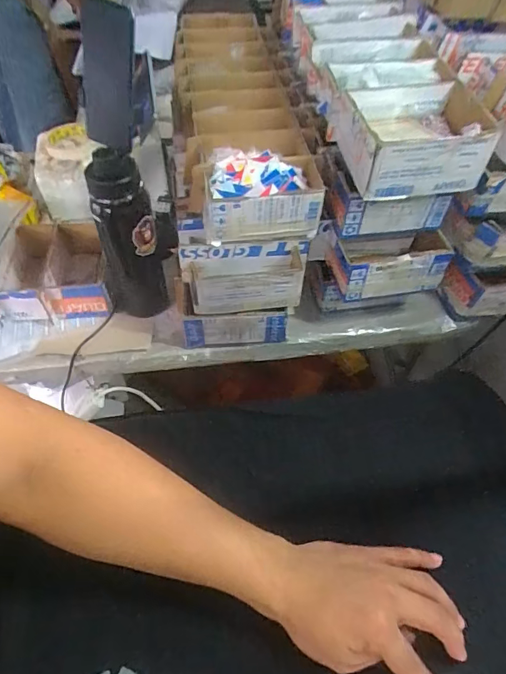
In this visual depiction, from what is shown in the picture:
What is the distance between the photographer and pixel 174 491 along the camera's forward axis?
0.344 m

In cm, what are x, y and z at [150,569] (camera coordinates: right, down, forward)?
(-7.9, 17.9, 34.0)

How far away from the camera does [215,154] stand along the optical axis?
658 mm

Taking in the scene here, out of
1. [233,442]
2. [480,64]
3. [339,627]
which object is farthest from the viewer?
[480,64]

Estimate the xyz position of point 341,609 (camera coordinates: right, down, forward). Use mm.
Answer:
(66, 202, 328)

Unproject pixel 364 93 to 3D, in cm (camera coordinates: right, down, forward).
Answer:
(14.5, -31.9, 57.5)

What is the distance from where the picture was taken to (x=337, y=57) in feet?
1.986

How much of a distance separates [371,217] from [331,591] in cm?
46.0

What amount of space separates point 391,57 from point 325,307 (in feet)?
1.243

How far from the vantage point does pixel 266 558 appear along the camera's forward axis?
344mm

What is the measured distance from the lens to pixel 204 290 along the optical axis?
59.7cm

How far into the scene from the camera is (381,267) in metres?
0.615

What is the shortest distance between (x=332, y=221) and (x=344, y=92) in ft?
0.550

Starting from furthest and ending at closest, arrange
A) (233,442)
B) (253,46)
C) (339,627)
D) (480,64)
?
1. (253,46)
2. (480,64)
3. (233,442)
4. (339,627)

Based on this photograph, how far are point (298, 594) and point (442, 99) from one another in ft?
2.032

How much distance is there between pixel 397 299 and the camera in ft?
2.454

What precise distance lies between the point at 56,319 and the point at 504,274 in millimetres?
735

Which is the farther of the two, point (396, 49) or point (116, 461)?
point (396, 49)

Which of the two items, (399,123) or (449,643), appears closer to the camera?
(449,643)

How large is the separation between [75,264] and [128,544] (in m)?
0.619

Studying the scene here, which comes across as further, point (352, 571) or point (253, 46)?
point (253, 46)

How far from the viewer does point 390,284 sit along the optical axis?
2.111 feet

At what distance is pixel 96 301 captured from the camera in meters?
0.703
